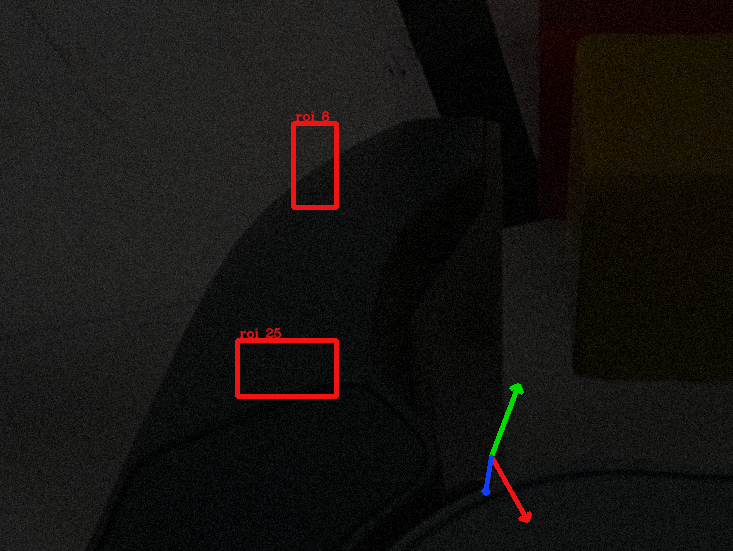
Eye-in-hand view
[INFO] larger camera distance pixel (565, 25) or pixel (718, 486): Pixel (565, 25).
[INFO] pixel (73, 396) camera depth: 0.28 m.
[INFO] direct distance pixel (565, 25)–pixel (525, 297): 0.10 m.
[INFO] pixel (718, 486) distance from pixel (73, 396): 0.25 m.
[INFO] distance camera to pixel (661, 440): 0.26 m.
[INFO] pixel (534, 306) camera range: 0.23 m.
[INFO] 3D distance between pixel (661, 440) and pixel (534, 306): 0.07 m.
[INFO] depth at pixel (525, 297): 0.23 m.
